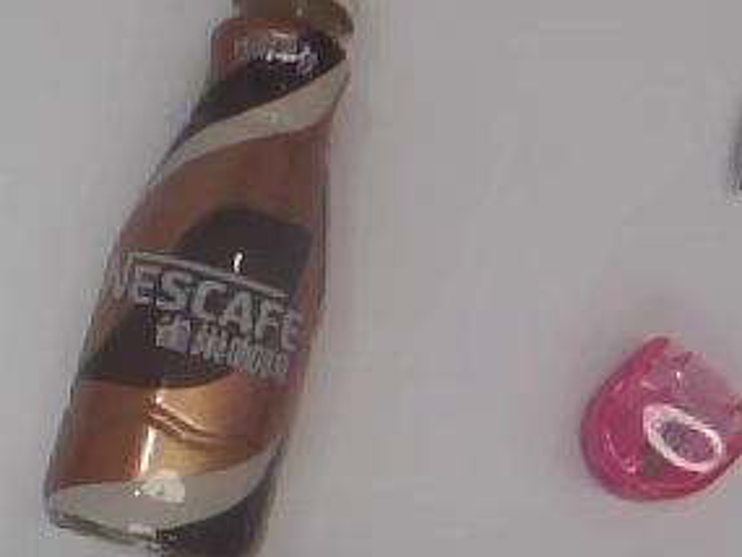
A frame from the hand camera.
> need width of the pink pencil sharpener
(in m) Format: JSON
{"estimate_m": 0.042}
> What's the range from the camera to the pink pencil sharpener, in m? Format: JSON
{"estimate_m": 0.332}
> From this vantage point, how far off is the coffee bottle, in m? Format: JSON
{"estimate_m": 0.301}
